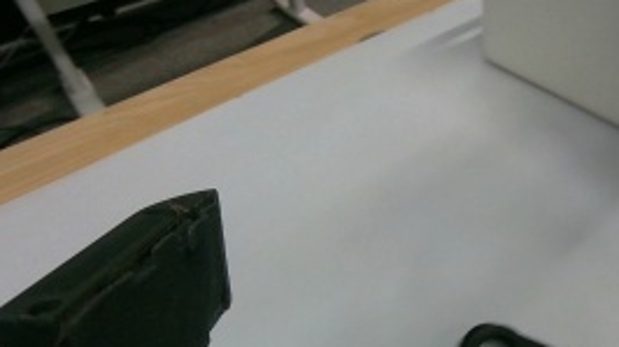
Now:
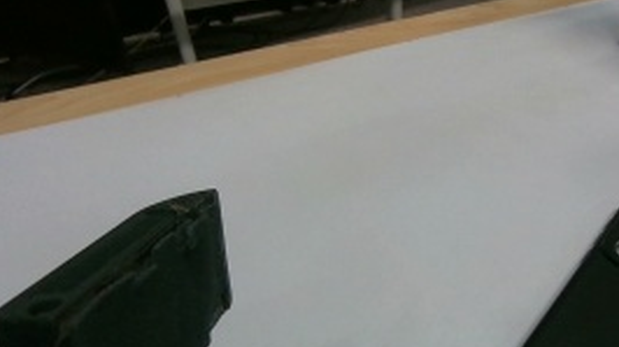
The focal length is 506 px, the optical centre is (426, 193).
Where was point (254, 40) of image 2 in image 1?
[144, 33]
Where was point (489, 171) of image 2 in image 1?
[310, 300]
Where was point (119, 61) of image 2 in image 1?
out of view
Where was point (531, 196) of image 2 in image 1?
[357, 334]
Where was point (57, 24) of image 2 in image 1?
out of view
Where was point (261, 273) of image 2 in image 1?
out of view
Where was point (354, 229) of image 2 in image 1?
out of view
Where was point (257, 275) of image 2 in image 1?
out of view
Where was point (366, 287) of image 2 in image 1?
out of view
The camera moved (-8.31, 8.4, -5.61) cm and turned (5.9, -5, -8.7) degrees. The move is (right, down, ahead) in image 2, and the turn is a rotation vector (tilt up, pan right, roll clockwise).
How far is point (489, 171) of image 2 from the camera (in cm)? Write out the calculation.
In image 1: (310, 300)
Lens distortion: small
Without the rotation = (310, 300) rotated by (-5.9, 5, 8.7) degrees = (334, 337)
Parallax in y = 337 − 171 = 166 px
Pixels from centre = 337 − 193 = 144 px
Depth = (focal length × move down − pixels from centre × move ahead) / parallax = (506 × 8.4 − 144 × (-5.61)) / 166 = (4250.4 − (-807.84)) / 166 = 5058.24 / 166 = 30.5 cm
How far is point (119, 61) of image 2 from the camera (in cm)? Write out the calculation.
In image 1: out of view, so can't triangulate
Depth ≈ 148.6 cm
